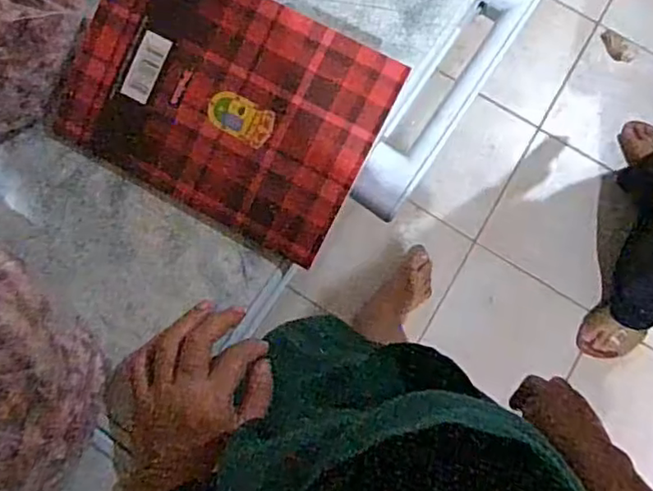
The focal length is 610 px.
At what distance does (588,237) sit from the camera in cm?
136.2

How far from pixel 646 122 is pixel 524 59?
0.298 m

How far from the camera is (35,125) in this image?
484 mm

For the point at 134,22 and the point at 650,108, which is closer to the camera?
the point at 134,22

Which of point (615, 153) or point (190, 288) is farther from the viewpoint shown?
point (615, 153)

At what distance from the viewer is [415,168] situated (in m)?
0.536

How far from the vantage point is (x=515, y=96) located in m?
1.367

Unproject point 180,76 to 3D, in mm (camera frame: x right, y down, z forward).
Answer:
(-116, -134, 462)

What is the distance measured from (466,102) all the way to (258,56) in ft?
0.657

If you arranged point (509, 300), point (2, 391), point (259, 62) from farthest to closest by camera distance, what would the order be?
1. point (509, 300)
2. point (259, 62)
3. point (2, 391)

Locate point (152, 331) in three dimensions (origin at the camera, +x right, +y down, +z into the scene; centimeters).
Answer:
(-14.0, 6.6, 49.2)

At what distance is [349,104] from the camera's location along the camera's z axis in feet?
1.490

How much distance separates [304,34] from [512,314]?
1.016 metres

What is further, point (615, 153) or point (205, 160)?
point (615, 153)

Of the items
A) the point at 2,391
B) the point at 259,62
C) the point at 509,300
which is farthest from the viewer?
the point at 509,300

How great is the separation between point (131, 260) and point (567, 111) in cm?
116.9

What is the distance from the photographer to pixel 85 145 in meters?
0.492

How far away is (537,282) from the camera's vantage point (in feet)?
4.405

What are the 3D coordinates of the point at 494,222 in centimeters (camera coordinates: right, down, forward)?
(36.1, -5.6, 134.5)

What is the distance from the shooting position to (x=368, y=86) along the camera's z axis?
0.450 metres

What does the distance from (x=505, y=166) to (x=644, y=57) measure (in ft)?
1.346

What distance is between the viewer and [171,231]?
1.630 ft

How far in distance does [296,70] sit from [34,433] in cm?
31.3
